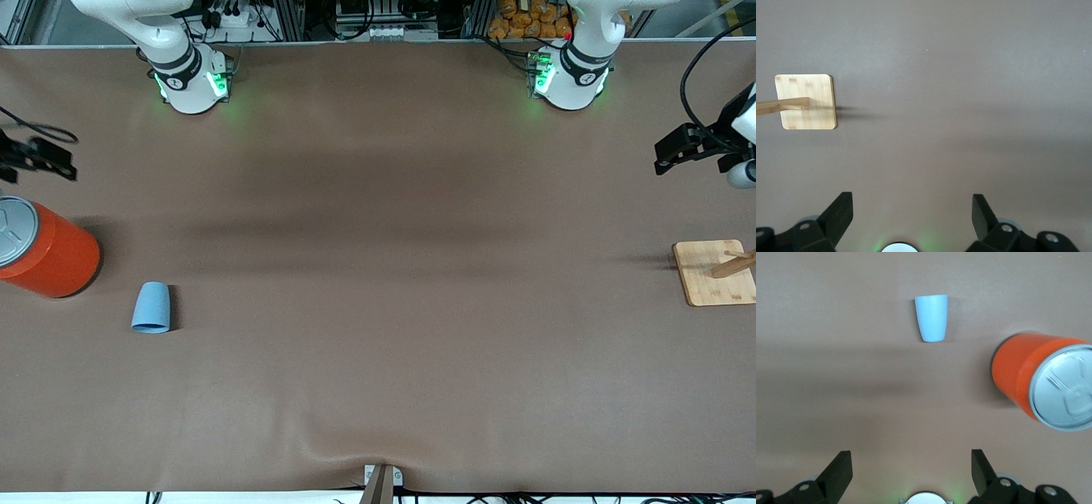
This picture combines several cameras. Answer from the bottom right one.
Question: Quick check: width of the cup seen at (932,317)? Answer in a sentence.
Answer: For the cup seen at (932,317), the width is 71 mm.

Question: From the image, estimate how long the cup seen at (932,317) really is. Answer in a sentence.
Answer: The overall length of the cup seen at (932,317) works out to 106 mm.

